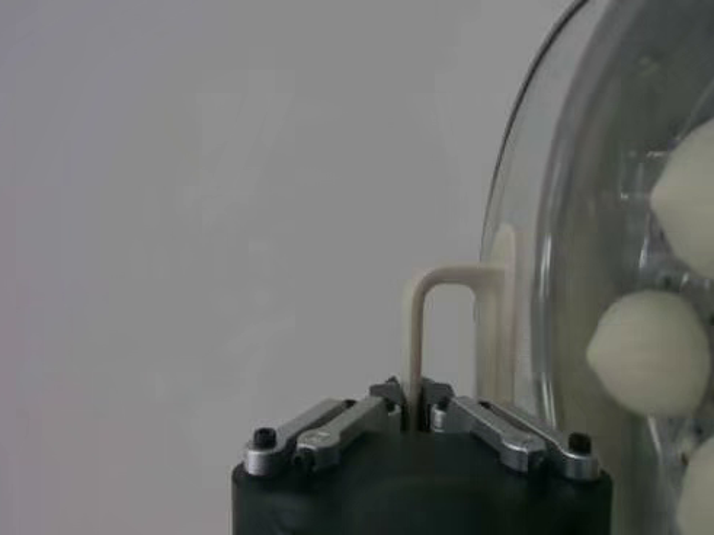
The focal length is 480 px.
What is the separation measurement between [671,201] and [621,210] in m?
0.081

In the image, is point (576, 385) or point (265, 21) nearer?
point (576, 385)

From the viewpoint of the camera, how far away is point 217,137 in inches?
19.59

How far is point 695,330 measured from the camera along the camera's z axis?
22.1 centimetres

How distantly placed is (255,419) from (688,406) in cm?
39.9

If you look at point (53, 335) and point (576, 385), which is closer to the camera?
point (576, 385)

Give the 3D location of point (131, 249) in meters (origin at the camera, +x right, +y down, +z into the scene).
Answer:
(-0.228, -0.018, 0.502)

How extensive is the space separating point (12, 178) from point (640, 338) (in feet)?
1.873

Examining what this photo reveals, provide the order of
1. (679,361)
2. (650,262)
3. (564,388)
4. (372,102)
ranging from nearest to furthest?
(679,361) → (650,262) → (564,388) → (372,102)

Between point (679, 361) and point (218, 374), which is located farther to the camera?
point (218, 374)

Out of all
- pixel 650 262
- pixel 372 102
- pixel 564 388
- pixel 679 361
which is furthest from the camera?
pixel 372 102

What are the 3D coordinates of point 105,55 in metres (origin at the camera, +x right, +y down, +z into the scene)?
(-0.254, -0.214, 0.501)

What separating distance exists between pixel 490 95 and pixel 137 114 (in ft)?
1.188

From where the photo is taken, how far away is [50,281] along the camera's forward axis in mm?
501

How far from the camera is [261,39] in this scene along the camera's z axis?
500mm

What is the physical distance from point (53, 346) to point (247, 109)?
311mm

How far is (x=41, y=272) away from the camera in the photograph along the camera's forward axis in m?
0.502

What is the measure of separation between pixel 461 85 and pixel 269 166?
216mm

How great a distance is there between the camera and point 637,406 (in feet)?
0.796

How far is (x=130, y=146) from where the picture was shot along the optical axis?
50.0 centimetres

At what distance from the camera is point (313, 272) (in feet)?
1.633

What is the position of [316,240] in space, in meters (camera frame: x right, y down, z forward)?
(-0.041, -0.027, 0.495)

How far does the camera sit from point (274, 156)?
0.495 meters
